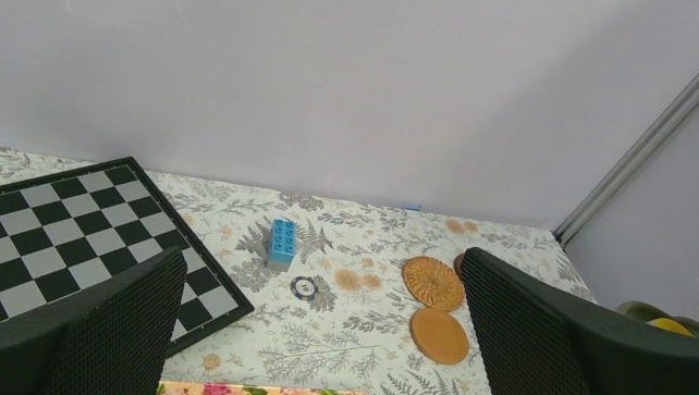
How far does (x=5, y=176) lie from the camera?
608 millimetres

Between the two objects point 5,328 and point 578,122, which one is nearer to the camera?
point 5,328

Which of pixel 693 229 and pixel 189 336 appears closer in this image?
pixel 189 336

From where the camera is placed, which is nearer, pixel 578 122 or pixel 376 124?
pixel 376 124

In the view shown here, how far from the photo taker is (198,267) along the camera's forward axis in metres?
0.59

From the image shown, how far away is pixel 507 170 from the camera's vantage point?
87.4 centimetres

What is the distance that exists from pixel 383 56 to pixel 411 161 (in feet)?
0.70

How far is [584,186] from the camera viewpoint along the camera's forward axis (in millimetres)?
952

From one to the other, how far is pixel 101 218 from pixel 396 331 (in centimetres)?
42.4

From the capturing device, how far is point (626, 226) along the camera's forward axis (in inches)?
36.24

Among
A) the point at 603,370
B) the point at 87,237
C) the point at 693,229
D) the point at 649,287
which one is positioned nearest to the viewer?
the point at 603,370

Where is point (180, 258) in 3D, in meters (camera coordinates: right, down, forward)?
(-0.052, 0.019, 0.142)

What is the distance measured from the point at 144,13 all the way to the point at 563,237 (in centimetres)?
91.4

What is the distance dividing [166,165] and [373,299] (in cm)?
37.8

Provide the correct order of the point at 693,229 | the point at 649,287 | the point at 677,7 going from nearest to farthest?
1. the point at 677,7
2. the point at 693,229
3. the point at 649,287

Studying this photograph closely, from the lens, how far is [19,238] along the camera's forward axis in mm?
528

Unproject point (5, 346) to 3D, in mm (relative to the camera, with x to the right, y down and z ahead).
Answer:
(-51, 22, 68)

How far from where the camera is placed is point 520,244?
0.93 metres

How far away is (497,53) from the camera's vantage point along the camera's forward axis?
2.281ft

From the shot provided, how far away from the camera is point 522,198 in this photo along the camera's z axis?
3.080 feet

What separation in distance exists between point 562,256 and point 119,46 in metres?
0.87

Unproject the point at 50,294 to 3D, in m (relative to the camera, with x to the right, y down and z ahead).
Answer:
(-0.325, 0.105, 0.493)

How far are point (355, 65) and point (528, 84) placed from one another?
286 mm
